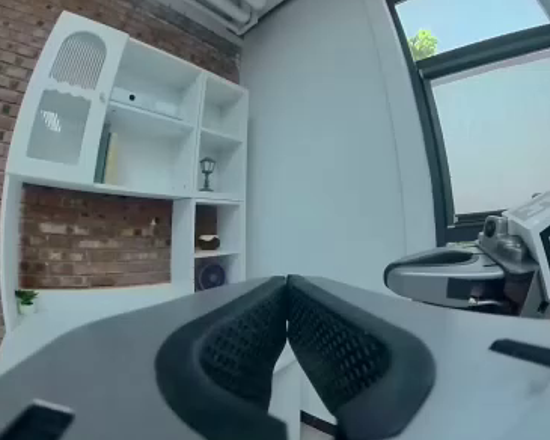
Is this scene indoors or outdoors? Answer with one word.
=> Indoors
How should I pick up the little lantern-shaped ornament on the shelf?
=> Gently, keeping it upright
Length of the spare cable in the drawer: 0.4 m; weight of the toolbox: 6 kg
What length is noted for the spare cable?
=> 0.4 m
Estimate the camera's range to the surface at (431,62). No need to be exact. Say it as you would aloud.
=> Eighty-three centimetres
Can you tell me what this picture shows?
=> A wrist or gripper camera looks past two dark, textured gripper fingers at a white shelving unit against a brick wall, with a plain pale wall and a dark-framed window to the right.
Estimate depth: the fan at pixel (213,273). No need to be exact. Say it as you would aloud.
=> One hundred sixteen centimetres
